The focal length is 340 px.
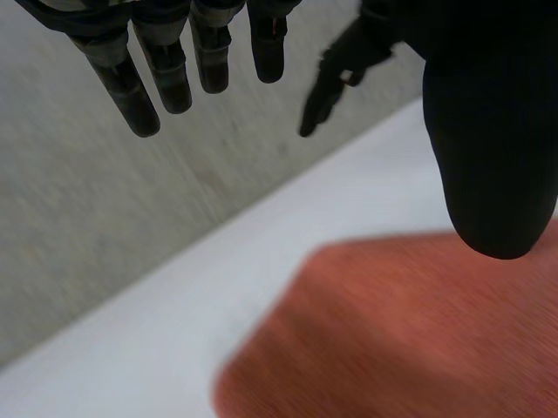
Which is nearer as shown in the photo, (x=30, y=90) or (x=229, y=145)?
(x=30, y=90)

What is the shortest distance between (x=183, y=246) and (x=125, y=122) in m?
0.263

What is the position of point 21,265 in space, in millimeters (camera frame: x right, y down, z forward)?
(-447, 92, 586)

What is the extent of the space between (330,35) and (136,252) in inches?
25.57

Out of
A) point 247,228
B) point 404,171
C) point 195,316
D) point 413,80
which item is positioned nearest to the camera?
point 195,316

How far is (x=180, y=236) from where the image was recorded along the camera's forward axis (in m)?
0.696

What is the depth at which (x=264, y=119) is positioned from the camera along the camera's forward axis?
0.749 metres

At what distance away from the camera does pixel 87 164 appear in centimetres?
61.4

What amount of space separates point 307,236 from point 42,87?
20.15 inches

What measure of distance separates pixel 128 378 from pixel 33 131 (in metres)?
0.444

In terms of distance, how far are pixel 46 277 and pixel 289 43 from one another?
675 millimetres

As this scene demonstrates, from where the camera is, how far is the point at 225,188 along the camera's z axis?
0.728 metres

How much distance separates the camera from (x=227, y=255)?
24.05 inches

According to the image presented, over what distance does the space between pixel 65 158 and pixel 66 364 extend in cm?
34.4

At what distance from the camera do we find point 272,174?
77.0 cm

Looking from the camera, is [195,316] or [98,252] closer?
[195,316]

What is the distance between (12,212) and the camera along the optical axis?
22.60 inches

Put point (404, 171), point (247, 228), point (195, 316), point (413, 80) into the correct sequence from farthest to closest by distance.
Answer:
point (413, 80), point (247, 228), point (404, 171), point (195, 316)

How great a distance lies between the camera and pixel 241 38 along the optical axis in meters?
0.711

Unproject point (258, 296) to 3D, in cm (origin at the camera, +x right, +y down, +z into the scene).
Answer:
(-2.7, 10.7, 43.2)

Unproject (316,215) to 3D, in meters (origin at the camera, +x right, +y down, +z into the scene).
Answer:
(0.062, 0.006, 0.575)

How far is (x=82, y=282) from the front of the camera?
0.628 m

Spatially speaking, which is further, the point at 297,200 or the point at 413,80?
the point at 413,80
